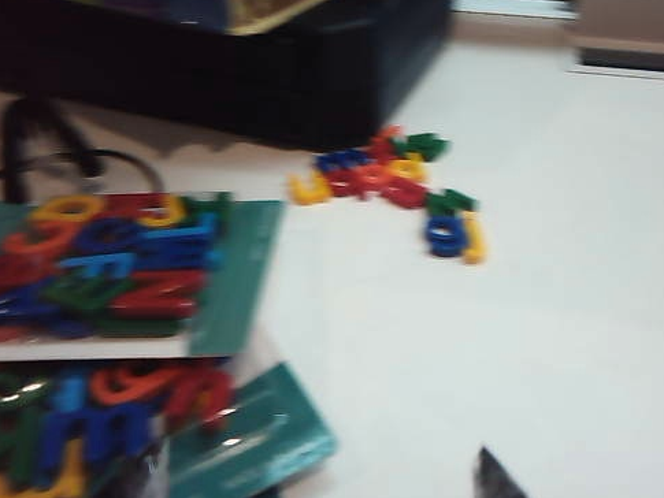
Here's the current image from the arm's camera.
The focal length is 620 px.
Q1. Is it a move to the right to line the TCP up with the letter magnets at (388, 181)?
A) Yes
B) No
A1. A) Yes

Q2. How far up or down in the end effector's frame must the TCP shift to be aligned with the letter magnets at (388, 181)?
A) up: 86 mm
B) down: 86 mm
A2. B) down: 86 mm

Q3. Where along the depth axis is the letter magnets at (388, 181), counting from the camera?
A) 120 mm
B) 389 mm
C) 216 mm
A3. B) 389 mm

